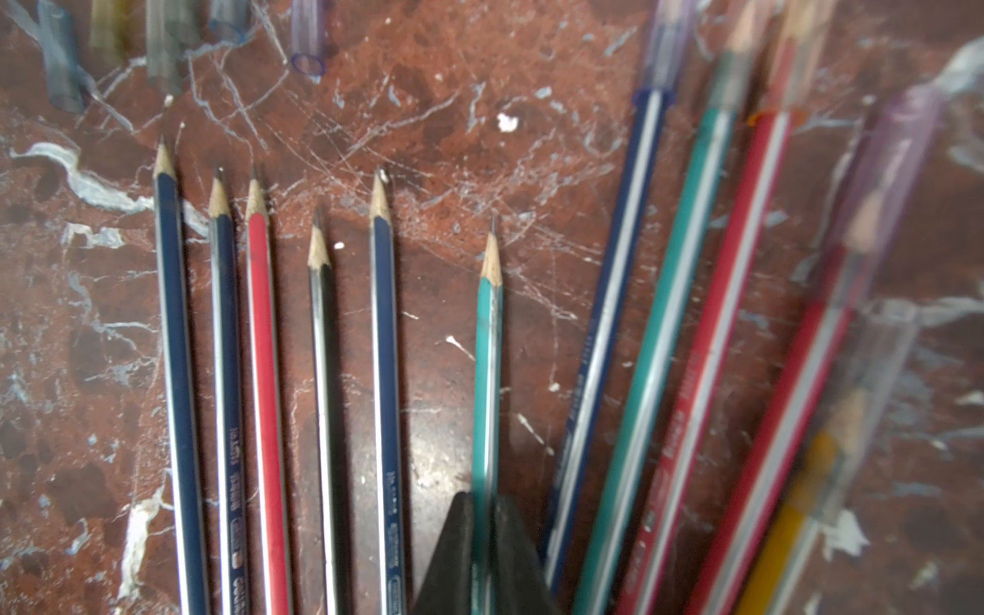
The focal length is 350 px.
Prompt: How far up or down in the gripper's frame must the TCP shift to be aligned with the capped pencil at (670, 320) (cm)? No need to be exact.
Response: 5 cm up.

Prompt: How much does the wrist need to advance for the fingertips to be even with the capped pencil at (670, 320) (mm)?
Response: 12 mm.

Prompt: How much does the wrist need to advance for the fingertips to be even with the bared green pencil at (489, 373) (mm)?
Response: 15 mm.

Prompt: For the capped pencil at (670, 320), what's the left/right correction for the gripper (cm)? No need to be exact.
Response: 5 cm right.

